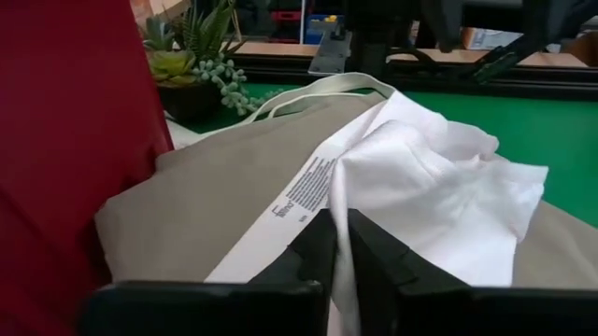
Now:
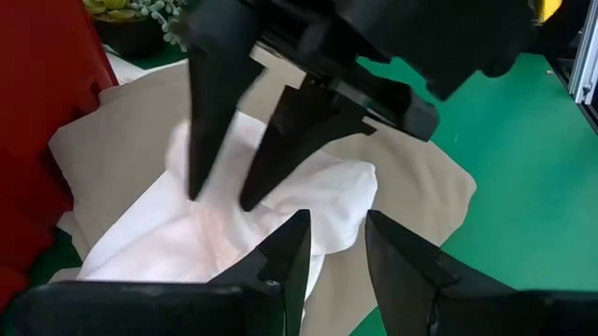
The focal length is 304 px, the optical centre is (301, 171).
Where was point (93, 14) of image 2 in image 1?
[157, 81]
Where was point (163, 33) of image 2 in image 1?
[222, 96]
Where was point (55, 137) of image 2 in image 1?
[103, 209]
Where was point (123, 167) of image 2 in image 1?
[177, 251]
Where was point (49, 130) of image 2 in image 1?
[96, 203]
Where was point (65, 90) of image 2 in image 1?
[120, 156]
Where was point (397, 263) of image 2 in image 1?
on the gripper
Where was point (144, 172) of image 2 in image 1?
[201, 257]
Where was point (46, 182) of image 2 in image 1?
[83, 267]
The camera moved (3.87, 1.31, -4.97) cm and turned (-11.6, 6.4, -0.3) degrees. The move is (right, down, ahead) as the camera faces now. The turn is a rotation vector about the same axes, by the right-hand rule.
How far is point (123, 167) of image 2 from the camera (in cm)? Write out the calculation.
Same point in image 1: (177, 251)
Lens distortion: small
Without the rotation = (177, 251) rotated by (11.6, -6.4, 0.3) degrees = (140, 189)
Parallax in y = 189 - 167 = 22 px
Pixels from centre = 189 - 171 = 18 px
Depth = (focal length · move down - pixels from centre · move ahead) / parallax = (304 · 1.31 - 18 · (-4.97)) / 22 = (398.24 - (-89.46)) / 22 = 487.7 / 22 = 22.2 cm
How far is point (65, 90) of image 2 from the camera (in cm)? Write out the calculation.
Same point in image 1: (120, 156)
Lens distortion: small
Without the rotation = (120, 156) rotated by (11.6, -6.4, 0.3) degrees = (63, 88)
Parallax in x = 63 - 65 = -2 px, too small to triangulate
Depth ≈ 23.0 cm
